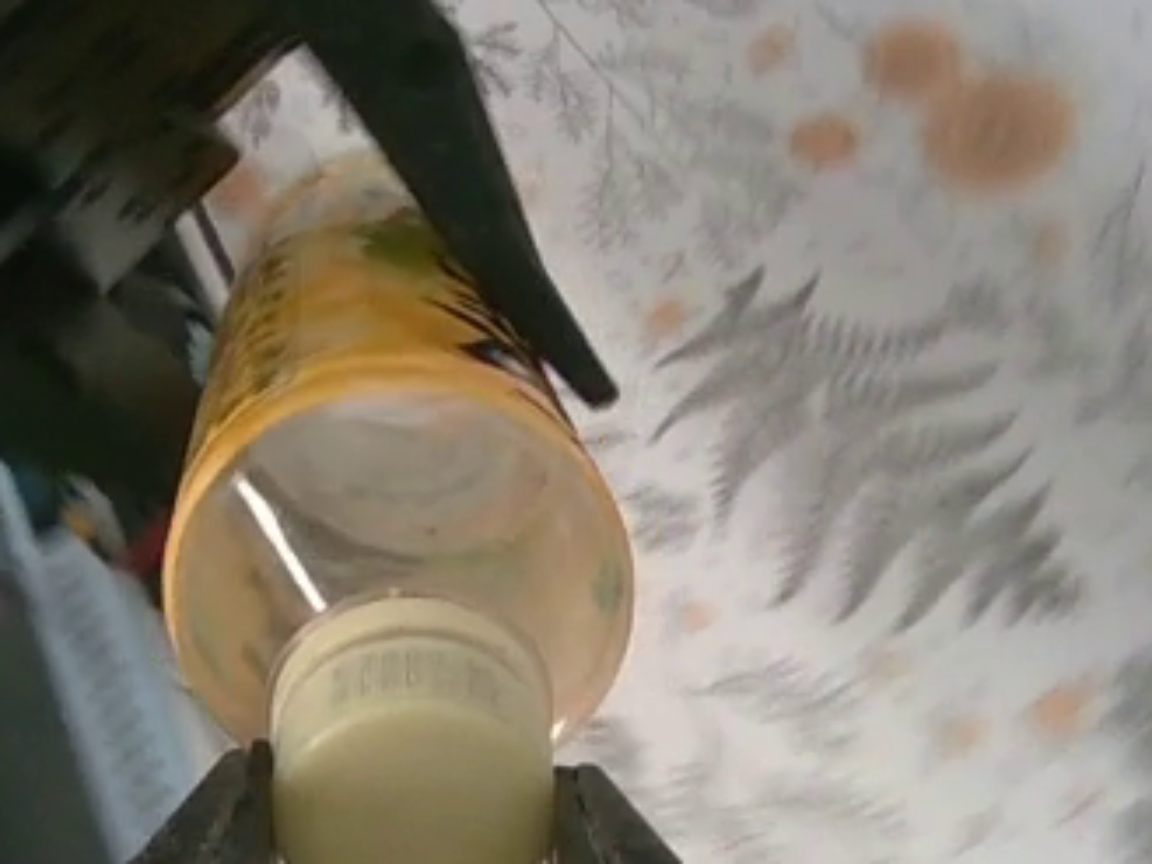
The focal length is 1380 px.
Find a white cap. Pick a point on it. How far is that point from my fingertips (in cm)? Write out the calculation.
Where the fingertips would meet: at (421, 784), depth ≈ 14.9 cm
White cap: at (411, 715), depth ≈ 13.6 cm
Ahead = object depth − fingertip depth = 13.6 − 14.9 = -1.3 cm
Right of the fingertips ≈ -0.1 cm
Down from the fingertips ≈ -0.8 cm
Total distance = √(ahead² + right² + down²) = √((-1.3)² + (-0.1)² + (-0.8)²) = 1.5 cm
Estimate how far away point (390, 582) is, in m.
0.17
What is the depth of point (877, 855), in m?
0.41
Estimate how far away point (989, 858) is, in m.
0.39
